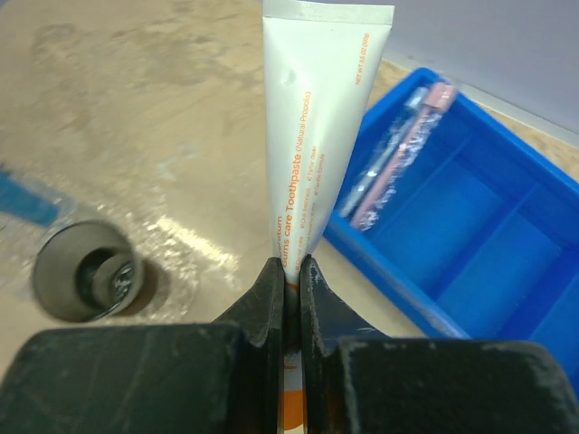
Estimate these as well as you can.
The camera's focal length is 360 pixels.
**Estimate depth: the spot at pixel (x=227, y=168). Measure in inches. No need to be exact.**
It's 17 inches away.

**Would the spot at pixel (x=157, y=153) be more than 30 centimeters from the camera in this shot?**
yes

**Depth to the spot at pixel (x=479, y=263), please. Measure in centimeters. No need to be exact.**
40 centimeters or so.

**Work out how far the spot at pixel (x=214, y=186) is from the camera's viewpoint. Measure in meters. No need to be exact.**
0.42 meters.

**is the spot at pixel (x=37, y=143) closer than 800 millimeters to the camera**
yes

